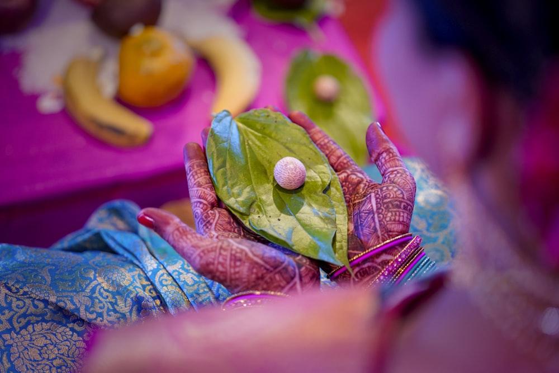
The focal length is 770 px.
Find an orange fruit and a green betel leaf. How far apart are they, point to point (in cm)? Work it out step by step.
Orange fruit: at (152, 67), depth ~ 80.4 cm
Green betel leaf: at (264, 195), depth ~ 55.1 cm
Difference across the image ~ 17.9 cm
Depth difference = 80.4 - 55.1 = 25.3 cm
Straight-line distance = sqrt(difference across the image**2 + depth difference**2) = sqrt(17.9**2 + 25.3**2) = 31.0 cm
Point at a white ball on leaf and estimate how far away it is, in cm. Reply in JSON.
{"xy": [289, 173], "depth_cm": 54.2}
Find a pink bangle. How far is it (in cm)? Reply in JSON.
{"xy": [370, 253], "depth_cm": 52.5}
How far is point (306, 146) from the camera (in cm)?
57.4
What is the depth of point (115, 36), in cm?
86.8
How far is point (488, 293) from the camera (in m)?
0.404
